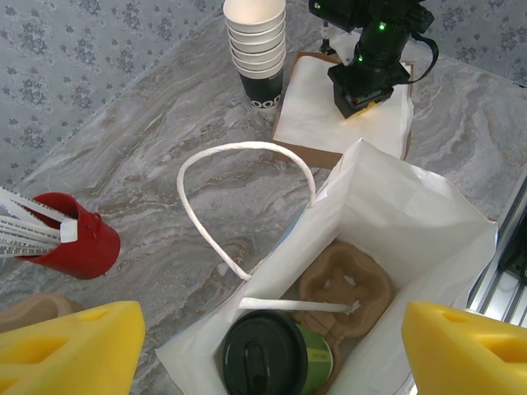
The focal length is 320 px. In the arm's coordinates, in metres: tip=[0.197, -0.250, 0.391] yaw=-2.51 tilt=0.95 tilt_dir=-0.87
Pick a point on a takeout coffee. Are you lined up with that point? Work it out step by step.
Takeout coffee: pixel (265, 358)
Going straight down, the gripper lands at: (294, 355)
Offset right in the picture ≈ -0.026 m
Offset up in the picture ≈ -0.002 m
Picture right, in the arm's axes = (cos(yaw), sin(yaw)) = (cos(-2.51), sin(-2.51)) = (-0.807, -0.590)
Picture up, in the arm's axes = (-sin(yaw), cos(yaw)) = (0.590, -0.807)
Move = offset right · picture right + offset up · picture up = -0.026 · (-0.807, -0.590) + (-0.002) · (0.590, -0.807) = (0.020, 0.017) m
Goal = tip + move = (0.197, -0.250) + (0.020, 0.017) = (0.217, -0.233) m
Distance to move = √(0.020² + 0.017²) = 0.026 m
Lined up (within 0.02 m)? 0.026 ≥ 0.02, so no
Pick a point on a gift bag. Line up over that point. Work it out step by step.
Gift bag: pixel (412, 206)
Going straight down, the gripper lands at: (294, 355)
Offset right in the picture ≈ 0.102 m
Offset up in the picture ≈ 0.107 m
Picture right, in the arm's axes = (cos(yaw), sin(yaw)) = (cos(-2.51), sin(-2.51)) = (-0.807, -0.590)
Picture up, in the arm's axes = (-sin(yaw), cos(yaw)) = (0.590, -0.807)
Move = offset right · picture right + offset up · picture up = 0.102 · (-0.807, -0.590) + 0.107 · (0.590, -0.807) = (-0.019, -0.147) m
Goal = tip + move = (0.197, -0.250) + (-0.019, -0.147) = (0.178, -0.397) m
Distance to move = √((-0.019)² + (-0.147)²) = 0.148 m
Lined up to begin with (within 0.02 m)? 0.148 ≥ 0.02, so no
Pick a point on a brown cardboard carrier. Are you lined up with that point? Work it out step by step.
Brown cardboard carrier: pixel (346, 284)
Going straight down, the gripper lands at: (294, 355)
Offset right in the picture ≈ 0.071 m
Offset up in the picture ≈ 0.097 m
Picture right, in the arm's axes = (cos(yaw), sin(yaw)) = (cos(-2.51), sin(-2.51)) = (-0.807, -0.590)
Picture up, in the arm's axes = (-sin(yaw), cos(yaw)) = (0.590, -0.807)
Move = offset right · picture right + offset up · picture up = 0.071 · (-0.807, -0.590) + 0.097 · (0.590, -0.807) = (0.000, -0.120) m
Goal = tip + move = (0.197, -0.250) + (0.000, -0.120) = (0.197, -0.370) m
Distance to move = √(0.000² + (-0.120)²) = 0.120 m
Lined up (within 0.02 m)? 0.120 ≥ 0.02, so no
